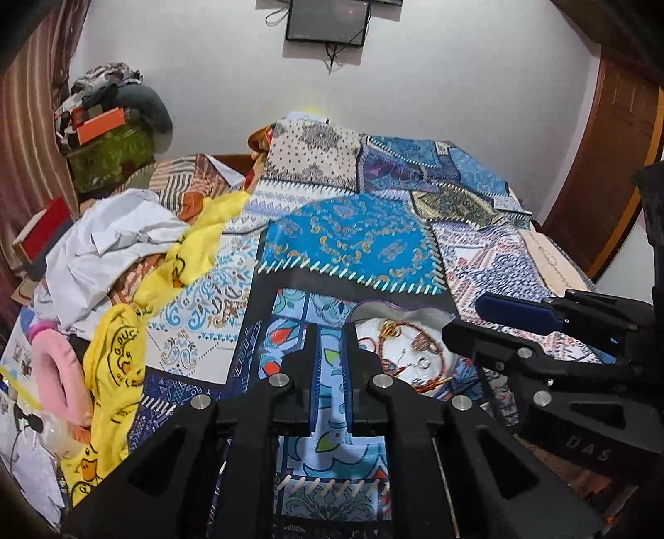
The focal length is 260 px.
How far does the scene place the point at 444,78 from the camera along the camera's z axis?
107.5 cm

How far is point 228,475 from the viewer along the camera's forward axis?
40 mm

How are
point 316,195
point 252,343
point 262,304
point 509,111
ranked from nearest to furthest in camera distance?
point 252,343
point 262,304
point 316,195
point 509,111

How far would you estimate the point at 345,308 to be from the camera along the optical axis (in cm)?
24.0

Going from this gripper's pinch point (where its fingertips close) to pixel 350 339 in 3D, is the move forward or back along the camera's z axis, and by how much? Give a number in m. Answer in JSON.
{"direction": "back", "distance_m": 0.024}

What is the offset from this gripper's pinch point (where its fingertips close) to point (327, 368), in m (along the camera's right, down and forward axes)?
(-0.005, 0.047, 0.065)

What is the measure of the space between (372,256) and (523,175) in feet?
6.596

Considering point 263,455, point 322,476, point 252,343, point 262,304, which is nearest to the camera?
point 263,455

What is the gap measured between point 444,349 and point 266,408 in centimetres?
17.1

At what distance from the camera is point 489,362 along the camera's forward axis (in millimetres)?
98

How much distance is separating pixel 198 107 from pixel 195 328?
1494 mm

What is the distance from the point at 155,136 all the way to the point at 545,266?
6.321 feet

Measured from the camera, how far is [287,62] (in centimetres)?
102.1

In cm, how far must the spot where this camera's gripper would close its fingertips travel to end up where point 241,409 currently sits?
7.1

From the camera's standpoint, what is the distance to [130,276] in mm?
411

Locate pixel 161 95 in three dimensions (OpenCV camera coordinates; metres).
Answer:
(-1.039, -1.038, 1.009)

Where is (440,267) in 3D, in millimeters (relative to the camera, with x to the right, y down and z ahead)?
(137, -1, 305)

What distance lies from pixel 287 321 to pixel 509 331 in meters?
0.206

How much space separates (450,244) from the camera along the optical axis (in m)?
0.339

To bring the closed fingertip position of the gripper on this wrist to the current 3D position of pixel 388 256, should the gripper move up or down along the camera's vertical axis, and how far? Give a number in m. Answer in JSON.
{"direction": "up", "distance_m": 0.048}

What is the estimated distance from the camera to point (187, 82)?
999mm

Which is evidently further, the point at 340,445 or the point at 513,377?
the point at 340,445

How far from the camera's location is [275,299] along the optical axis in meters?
0.232

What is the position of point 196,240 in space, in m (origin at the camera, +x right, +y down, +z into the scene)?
(-0.212, -0.043, 0.355)

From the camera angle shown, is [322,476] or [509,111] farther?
[509,111]

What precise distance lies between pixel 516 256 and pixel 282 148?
20.86 inches

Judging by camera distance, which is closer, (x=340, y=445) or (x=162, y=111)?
(x=340, y=445)
